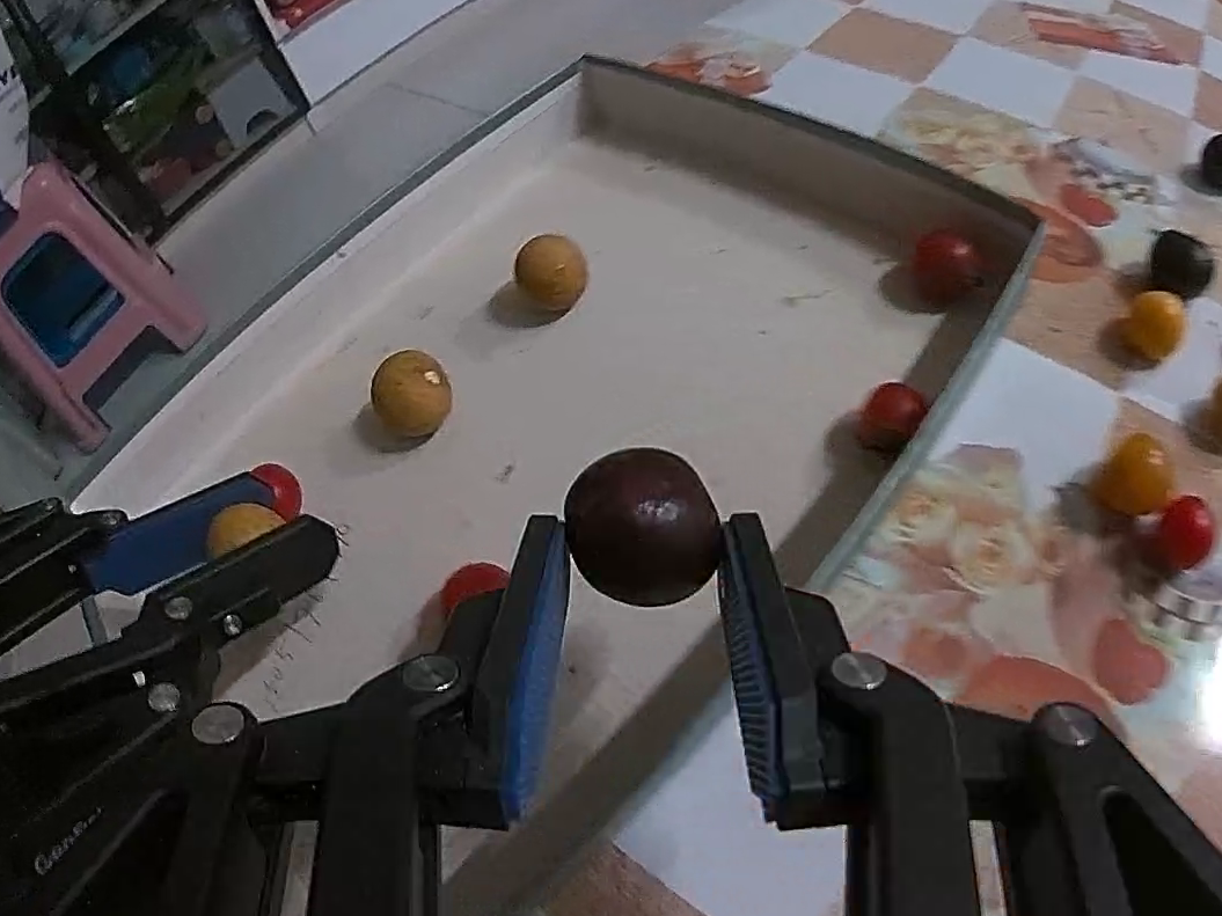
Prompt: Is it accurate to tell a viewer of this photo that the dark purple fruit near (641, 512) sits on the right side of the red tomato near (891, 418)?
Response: No

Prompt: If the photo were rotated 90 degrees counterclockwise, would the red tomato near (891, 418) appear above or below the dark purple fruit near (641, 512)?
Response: Above

